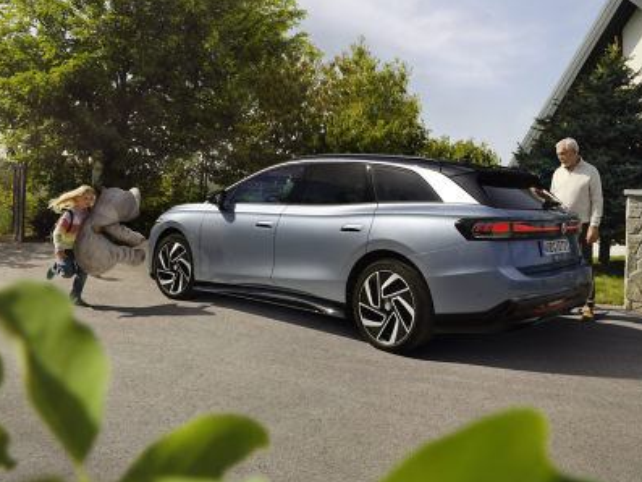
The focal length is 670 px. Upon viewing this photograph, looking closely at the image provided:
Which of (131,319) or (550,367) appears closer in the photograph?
(550,367)

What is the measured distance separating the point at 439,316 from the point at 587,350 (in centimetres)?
147

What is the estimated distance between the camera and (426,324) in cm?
579

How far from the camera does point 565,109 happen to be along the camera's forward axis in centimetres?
1164

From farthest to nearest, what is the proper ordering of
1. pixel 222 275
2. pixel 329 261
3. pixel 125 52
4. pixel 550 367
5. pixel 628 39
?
pixel 125 52 > pixel 628 39 > pixel 222 275 > pixel 329 261 > pixel 550 367

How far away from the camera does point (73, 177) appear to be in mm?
19112

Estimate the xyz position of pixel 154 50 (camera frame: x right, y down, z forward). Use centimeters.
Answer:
(-464, -540, 1931)

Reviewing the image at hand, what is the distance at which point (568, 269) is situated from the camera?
6009 mm

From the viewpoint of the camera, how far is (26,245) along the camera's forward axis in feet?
49.7

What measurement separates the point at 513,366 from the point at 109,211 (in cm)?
475

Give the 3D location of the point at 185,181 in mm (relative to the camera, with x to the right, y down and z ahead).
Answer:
(-3939, -1792, 20434)

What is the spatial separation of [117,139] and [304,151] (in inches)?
202

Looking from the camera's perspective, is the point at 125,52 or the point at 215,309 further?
the point at 125,52

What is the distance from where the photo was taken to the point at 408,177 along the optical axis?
6287mm

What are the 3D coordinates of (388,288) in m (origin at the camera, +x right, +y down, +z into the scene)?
(0.63, 0.42, 6.11)

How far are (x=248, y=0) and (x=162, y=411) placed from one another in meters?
19.8

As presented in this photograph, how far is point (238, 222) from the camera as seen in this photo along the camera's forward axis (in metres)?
7.58

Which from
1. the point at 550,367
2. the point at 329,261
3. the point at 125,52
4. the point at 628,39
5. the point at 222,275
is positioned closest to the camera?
the point at 550,367

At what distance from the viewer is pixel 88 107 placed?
1957 centimetres

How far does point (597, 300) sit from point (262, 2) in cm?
1776

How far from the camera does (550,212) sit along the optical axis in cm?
608

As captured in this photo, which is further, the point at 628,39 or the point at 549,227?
the point at 628,39

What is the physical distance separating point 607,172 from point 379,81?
17.4 m
